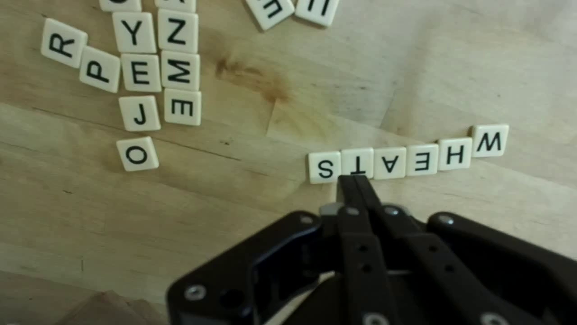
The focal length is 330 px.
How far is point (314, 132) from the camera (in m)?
0.18
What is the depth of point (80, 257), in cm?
21.4
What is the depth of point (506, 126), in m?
0.18
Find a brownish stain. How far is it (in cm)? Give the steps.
Position in the image: (247, 77)
Endpoints: (217, 61), (288, 94)
Apparent size = √((288 - 217)² + (94 - 61)²) = 78 px
Actual size ≈ 4.0 cm
Distance = focal length × actual size / apparent size = 330 × 4.0 / 78 = 16.9 cm
